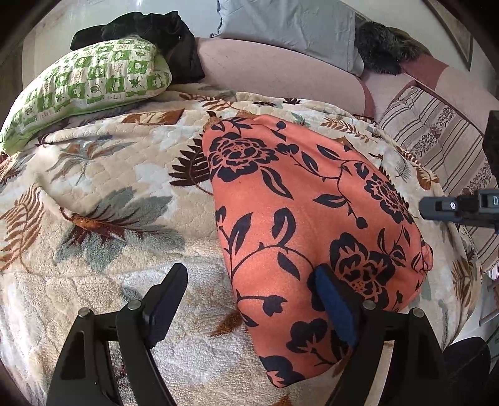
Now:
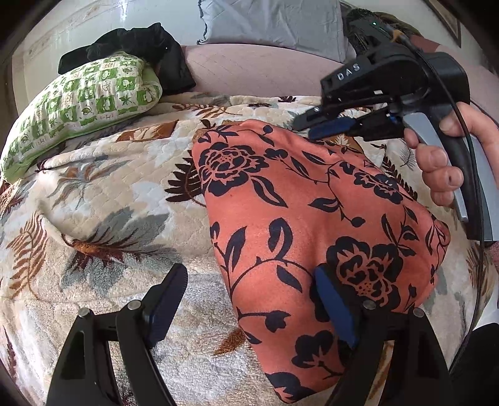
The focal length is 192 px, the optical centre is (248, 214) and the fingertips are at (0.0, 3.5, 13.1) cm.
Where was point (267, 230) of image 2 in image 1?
[272, 218]
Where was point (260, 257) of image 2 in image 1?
[263, 242]
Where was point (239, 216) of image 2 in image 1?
[246, 203]
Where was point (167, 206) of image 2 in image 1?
[171, 190]
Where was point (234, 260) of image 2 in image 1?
[237, 244]
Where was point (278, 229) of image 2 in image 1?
[282, 218]
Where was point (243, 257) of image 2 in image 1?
[247, 241]
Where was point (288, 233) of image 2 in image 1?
[291, 223]
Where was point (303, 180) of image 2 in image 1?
[311, 176]
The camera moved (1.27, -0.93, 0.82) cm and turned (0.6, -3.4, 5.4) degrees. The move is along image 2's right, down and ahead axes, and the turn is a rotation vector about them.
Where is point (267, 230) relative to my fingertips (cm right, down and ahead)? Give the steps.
In image 1: (272, 218)
Lens distortion: small
Corrected for the turn = (272, 218) rotated by (-0.6, 3.4, -5.4) degrees = (284, 217)
Parallax in x = 284 - 267 = 17 px
Pixels from centre = 284 - 248 = 36 px
Depth = (focal length * move right - pixels from centre * move ahead) / parallax = (192 * 1.27 - 36 * 0.82) / 17 = (243.84 - 29.52) / 17 = 214.32 / 17 = 12.6 cm
Right of the camera = (x - centre x) * depth / focal length = (267 - 248) * 12.6 / 192 = 1.2 cm
Down from the camera = (y - centre y) * depth / focal length = (230 - 214) * 12.6 / 192 = 1.1 cm
From the fingertips = (right, down, depth) - fingertips = (1.2, 1.1, 12.6) - (0.0, 3.5, 13.1) = (1.2, -2.4, -0.5) cm
Between the fingers? no
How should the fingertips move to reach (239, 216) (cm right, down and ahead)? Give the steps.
In image 1: (246, 203)
Lens distortion: small
Corrected for the turn = (246, 203) rotated by (-0.6, 3.4, -5.4) degrees = (256, 205)
Parallax in x = 256 - 239 = 17 px
Pixels from centre = 256 - 248 = 8 px
Depth = (focal length * move right - pixels from centre * move ahead) / parallax = (192 * 1.27 - 8 * 0.82) / 17 = (243.84 - 6.56) / 17 = 237.28 / 17 = 14.0 cm
Right of the camera = (x - centre x) * depth / focal length = (239 - 248) * 14.0 / 192 = -0.7 cm
Down from the camera = (y - centre y) * depth / focal length = (216 - 214) * 14.0 / 192 = 0.1 cm
From the fingertips = (right, down, depth) - fingertips = (-0.7, 0.1, 14.0) - (0.0, 3.5, 13.1) = (-0.7, -3.4, 0.9) cm
Between the fingers? no
